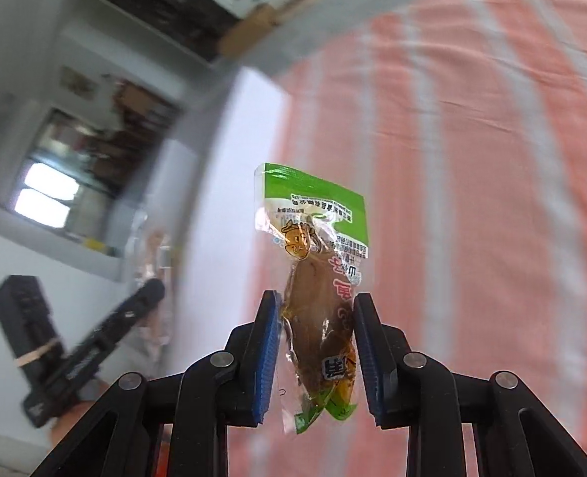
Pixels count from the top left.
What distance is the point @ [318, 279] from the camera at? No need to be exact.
5 in
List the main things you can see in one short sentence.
A clear packet with a green top and brown contents, black gripper fingers, a striped red and white cloth, and a white edge or panel are in view.
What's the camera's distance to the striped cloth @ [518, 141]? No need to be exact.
8 in
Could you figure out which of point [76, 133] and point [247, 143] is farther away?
point [76, 133]
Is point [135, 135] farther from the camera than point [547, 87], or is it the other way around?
point [135, 135]
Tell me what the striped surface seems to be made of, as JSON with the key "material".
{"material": "fabric"}
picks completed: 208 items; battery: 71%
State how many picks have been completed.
208 items
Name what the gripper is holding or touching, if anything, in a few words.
a clear packet with a green top
